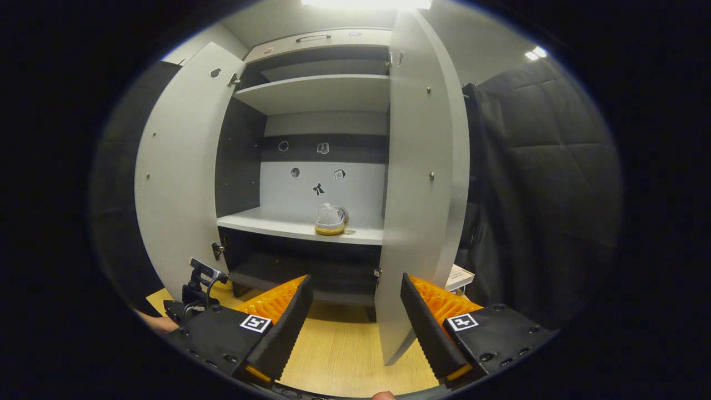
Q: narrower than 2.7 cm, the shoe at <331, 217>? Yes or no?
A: no
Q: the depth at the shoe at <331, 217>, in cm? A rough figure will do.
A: approximately 38 cm
